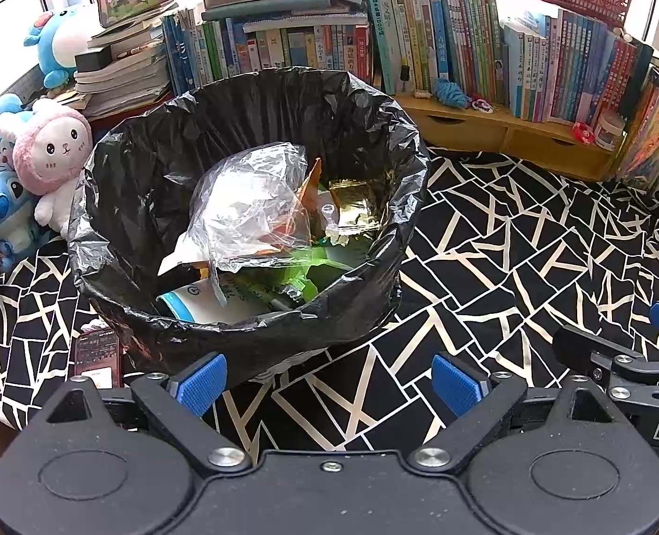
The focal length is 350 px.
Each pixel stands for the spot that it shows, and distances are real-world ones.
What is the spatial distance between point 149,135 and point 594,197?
72.3cm

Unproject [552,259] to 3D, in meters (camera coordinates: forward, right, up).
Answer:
(0.454, 0.334, 0.013)

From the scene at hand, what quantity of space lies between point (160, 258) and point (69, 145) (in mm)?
345

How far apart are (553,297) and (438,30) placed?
1.530 feet

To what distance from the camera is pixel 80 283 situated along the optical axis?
0.570ft

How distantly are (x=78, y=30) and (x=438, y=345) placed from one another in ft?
2.857

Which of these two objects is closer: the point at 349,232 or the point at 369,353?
the point at 349,232

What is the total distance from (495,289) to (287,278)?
31.4 cm

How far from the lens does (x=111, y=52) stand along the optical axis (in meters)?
0.467

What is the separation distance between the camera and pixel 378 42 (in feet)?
1.630

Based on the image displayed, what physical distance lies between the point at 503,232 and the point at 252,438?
0.443 meters

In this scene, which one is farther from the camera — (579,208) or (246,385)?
(579,208)

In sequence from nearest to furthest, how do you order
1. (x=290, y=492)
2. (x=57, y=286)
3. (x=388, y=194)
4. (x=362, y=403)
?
(x=290, y=492), (x=388, y=194), (x=362, y=403), (x=57, y=286)

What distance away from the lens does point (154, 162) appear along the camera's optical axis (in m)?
0.326

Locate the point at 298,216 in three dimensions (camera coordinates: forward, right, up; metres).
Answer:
(0.224, -0.020, 0.033)

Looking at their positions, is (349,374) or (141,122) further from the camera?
(349,374)

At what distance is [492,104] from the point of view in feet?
1.832

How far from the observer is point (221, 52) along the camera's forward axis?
0.506 metres

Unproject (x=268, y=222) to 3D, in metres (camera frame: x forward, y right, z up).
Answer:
(0.229, -0.040, 0.029)

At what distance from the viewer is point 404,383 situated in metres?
0.365

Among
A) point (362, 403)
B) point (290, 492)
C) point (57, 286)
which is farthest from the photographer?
point (57, 286)

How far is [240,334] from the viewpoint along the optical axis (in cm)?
15.8

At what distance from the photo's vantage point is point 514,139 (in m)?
0.556
